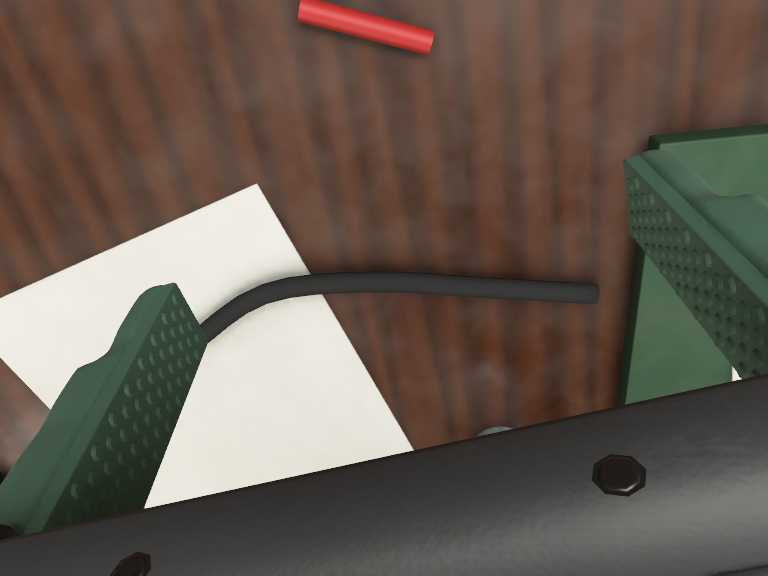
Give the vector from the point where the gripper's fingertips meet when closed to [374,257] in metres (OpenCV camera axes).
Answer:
(-0.011, -0.018, 0.360)

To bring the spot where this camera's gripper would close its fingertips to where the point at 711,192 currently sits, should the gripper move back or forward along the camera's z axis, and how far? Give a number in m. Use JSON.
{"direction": "back", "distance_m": 0.035}

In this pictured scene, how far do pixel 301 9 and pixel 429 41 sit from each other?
0.086 m

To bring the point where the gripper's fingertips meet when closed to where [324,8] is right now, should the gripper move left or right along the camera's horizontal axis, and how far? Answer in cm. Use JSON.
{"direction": "left", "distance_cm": 4.2}

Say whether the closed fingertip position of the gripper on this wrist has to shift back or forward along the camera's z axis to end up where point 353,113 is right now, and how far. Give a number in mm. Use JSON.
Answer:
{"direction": "forward", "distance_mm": 298}

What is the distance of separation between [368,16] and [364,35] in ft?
0.039

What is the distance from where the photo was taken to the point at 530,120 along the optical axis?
1.489 ft

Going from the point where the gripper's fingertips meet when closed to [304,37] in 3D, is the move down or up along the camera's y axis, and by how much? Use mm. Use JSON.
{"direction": "up", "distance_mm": 165}

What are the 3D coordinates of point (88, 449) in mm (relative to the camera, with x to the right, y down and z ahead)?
(-52, 28, 108)

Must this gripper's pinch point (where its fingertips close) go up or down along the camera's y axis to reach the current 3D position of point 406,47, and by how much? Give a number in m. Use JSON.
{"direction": "up", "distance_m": 0.155}

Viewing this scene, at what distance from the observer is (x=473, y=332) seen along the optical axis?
0.552 meters

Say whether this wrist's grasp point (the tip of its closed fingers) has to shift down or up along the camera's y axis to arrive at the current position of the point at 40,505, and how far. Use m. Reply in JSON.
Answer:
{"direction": "down", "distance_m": 0.042}

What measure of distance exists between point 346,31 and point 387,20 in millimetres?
28

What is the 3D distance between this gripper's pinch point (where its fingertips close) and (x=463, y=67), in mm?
323

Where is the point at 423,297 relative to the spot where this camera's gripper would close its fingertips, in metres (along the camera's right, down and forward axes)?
(0.031, 0.016, 0.380)

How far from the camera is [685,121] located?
0.455 m

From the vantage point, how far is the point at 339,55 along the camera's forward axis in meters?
0.430

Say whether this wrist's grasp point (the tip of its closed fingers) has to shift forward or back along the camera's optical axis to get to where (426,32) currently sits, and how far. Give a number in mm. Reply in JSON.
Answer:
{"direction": "forward", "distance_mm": 258}

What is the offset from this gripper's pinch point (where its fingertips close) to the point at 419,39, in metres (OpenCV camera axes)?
(0.020, -0.158, 0.258)

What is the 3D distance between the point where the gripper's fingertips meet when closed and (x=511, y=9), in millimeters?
329
